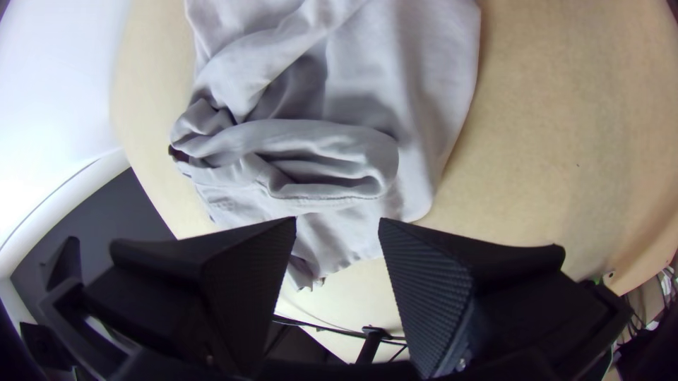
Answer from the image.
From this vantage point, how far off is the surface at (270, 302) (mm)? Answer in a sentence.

The surface at (270, 302) sits 78 mm from the camera.

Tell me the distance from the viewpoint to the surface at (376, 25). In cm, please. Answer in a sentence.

The surface at (376, 25) is at a depth of 11.8 cm.

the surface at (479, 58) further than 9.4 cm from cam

Yep.

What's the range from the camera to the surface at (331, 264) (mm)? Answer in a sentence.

Measured from the camera, the surface at (331, 264) is 272 mm away.

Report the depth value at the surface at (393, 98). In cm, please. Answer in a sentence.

Along the camera's viewing axis, the surface at (393, 98) is 13.0 cm out.

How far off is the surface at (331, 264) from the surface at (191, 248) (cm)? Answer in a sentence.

The distance of the surface at (191, 248) from the surface at (331, 264) is about 24.6 cm.

